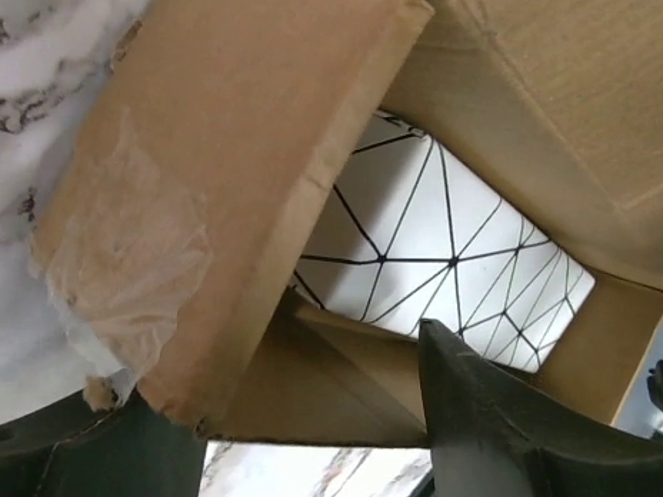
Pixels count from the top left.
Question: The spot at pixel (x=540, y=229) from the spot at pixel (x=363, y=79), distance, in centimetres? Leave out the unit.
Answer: 14.4

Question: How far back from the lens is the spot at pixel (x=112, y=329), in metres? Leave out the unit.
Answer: 0.087

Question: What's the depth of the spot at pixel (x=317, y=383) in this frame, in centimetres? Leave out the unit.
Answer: 11.8

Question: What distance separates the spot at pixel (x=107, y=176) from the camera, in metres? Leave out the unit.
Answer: 0.104

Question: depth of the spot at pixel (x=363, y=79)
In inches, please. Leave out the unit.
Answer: 3.0

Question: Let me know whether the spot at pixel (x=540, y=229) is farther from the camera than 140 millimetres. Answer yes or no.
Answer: yes

